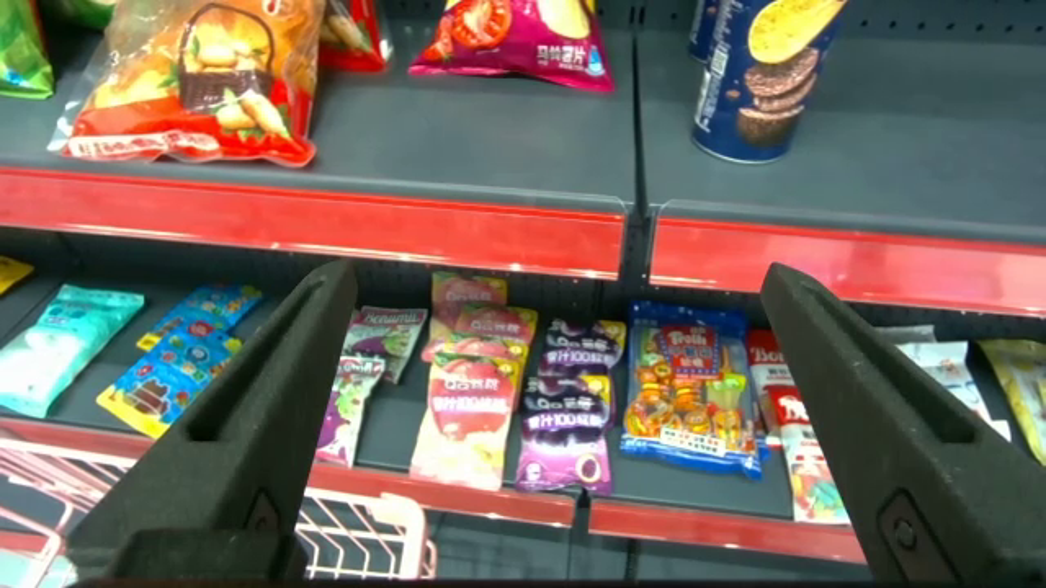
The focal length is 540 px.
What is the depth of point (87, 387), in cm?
79.5
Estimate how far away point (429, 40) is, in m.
0.501
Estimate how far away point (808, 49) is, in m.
0.312
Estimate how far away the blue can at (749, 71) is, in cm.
32.5
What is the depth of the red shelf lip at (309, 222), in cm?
36.0
